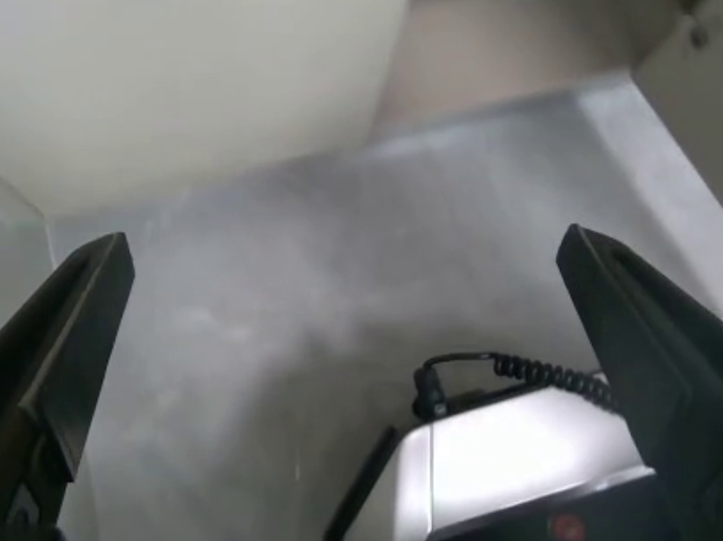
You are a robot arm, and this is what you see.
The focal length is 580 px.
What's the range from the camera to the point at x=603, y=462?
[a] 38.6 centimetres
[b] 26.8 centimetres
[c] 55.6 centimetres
c
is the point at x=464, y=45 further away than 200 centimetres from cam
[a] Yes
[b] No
b
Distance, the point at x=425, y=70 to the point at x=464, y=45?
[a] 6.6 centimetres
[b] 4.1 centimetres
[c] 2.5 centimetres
a
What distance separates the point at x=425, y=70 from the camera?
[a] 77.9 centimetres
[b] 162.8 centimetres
a
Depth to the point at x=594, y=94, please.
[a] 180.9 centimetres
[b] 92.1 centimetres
b
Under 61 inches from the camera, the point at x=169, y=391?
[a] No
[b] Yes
b
